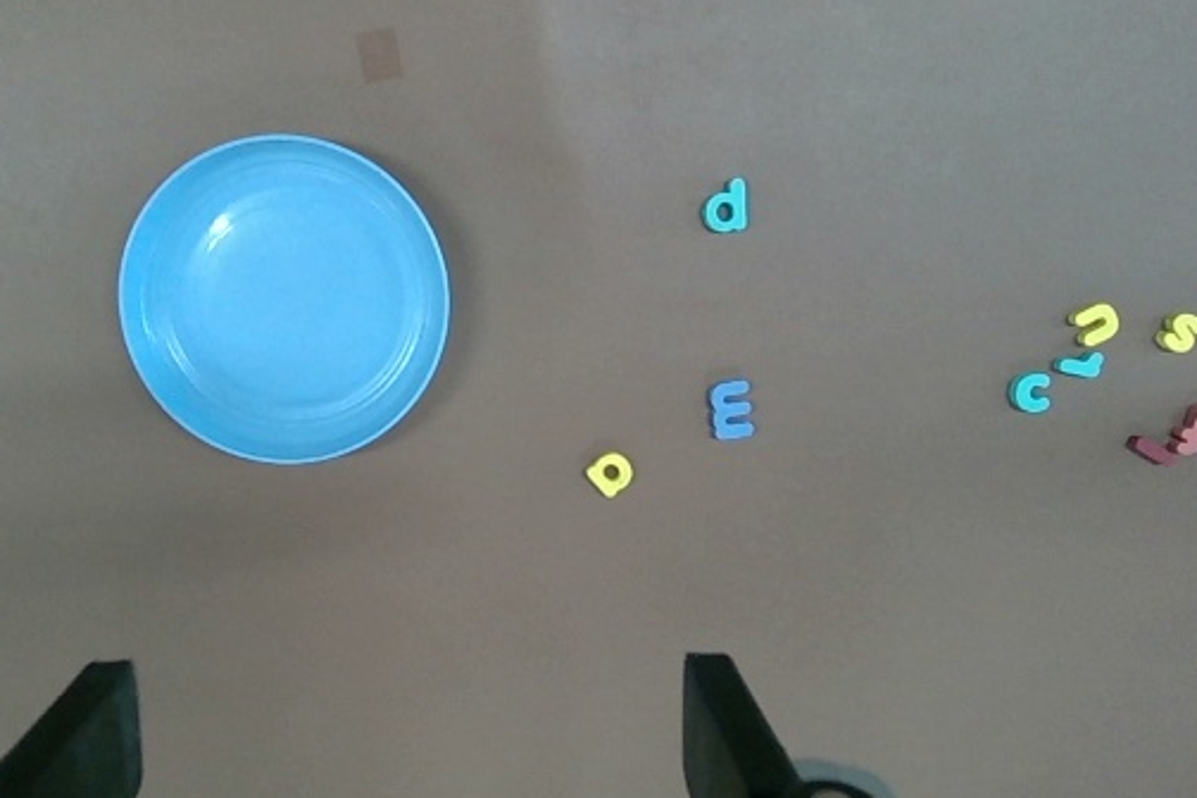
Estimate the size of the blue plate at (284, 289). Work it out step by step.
Real size: about 19.8 cm
Edge pixels: (120, 300), (448, 300)
Apparent size = 448 - 120 = 328 px
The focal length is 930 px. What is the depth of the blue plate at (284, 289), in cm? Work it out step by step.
Distance from the camera = focal length * real size / apparent size = 930 * 19.8 / 328 = 56.1 cm
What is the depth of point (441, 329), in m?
0.56
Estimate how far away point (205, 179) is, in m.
0.55
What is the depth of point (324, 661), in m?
0.61
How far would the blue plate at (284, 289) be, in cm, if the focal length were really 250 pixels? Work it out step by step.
Distance from the camera = focal length * real size / apparent size = 250 * 19.8 / 328 = 15.1 cm
